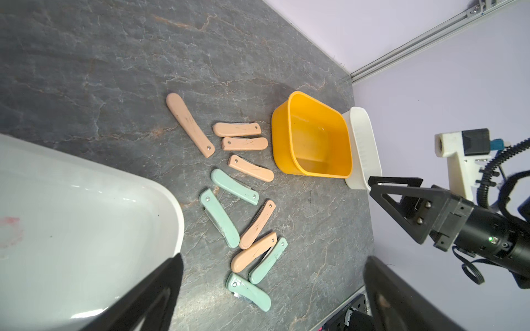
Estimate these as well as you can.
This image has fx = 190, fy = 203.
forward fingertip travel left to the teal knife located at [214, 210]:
6.2 in
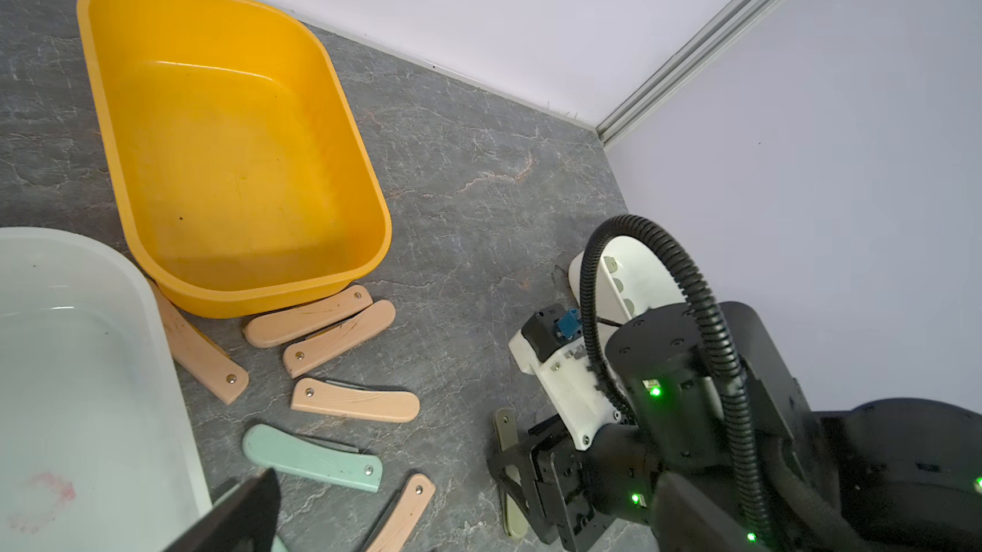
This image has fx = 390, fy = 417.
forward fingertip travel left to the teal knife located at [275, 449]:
4.7 in
